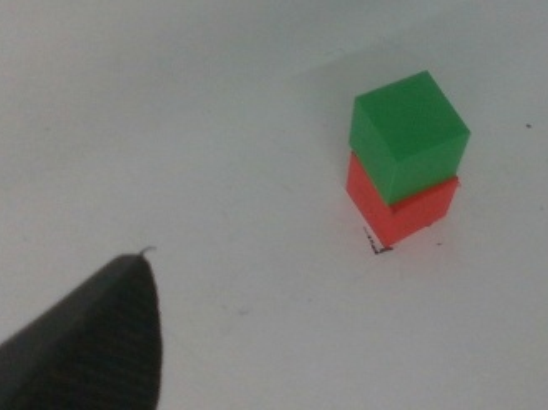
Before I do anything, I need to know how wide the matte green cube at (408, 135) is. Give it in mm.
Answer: Probably around 64 mm.
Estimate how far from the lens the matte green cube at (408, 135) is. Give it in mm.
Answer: That's 421 mm.
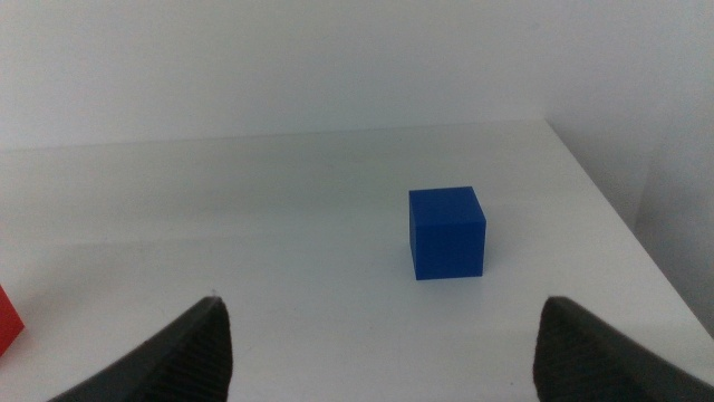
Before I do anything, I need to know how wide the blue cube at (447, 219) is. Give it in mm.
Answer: Probably around 53 mm.
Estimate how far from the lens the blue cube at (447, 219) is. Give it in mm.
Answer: That's 359 mm.
